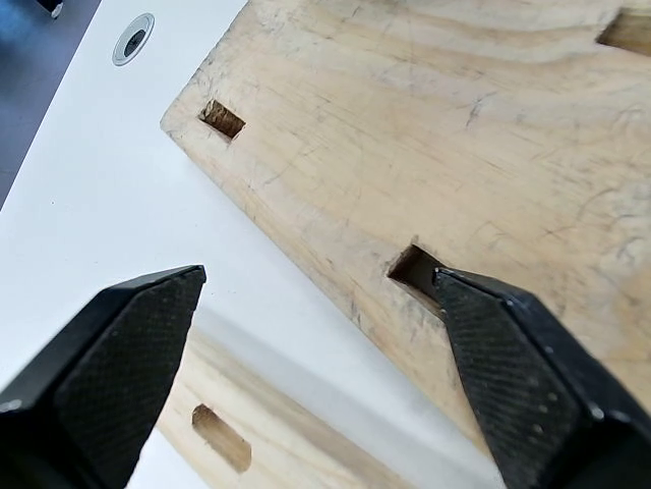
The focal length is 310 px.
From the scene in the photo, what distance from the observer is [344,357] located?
0.128m

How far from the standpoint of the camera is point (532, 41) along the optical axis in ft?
0.352

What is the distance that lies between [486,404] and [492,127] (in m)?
0.081

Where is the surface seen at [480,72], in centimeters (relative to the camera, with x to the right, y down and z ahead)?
(5.2, -6.3, 10.4)

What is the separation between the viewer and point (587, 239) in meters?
0.084

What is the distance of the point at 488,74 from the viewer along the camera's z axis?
10.3cm

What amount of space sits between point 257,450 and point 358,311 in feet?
0.246

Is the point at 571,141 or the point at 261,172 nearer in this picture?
the point at 571,141

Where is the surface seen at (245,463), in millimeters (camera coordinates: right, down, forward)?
(-32, 82, 126)

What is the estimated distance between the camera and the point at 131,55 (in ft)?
0.901

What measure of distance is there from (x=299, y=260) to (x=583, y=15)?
0.412 feet

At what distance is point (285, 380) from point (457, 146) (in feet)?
0.373

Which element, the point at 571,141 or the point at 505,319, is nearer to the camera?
the point at 505,319

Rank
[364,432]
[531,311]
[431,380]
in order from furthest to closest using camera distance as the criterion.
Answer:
1. [364,432]
2. [431,380]
3. [531,311]

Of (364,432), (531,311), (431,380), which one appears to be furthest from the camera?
(364,432)

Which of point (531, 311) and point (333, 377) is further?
point (333, 377)

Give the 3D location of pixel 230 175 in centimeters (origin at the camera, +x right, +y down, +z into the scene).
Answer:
(-4.2, -3.8, 13.8)

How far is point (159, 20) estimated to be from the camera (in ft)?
0.883

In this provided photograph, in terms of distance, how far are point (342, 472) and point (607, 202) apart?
12.1 centimetres

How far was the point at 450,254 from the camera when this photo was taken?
0.308 ft

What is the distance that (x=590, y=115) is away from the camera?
9.4 cm

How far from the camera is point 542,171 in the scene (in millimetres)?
93

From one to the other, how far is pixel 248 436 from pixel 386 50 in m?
0.164
